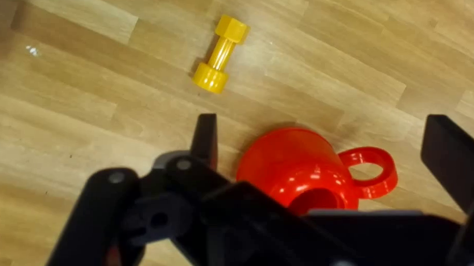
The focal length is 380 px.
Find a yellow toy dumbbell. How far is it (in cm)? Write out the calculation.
Location: (210, 78)
Edges: (205, 88), (237, 20)
Span in the image = √((237 − 205)² + (88 − 20)²) = 75 px
Actual span ≈ 6.7 cm
Distance from the camera = focal length × actual span / span in the image = 380 × 6.7 / 75 = 33.9 cm
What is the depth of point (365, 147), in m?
0.377
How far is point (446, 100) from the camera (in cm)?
42.3
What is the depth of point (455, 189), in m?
0.136
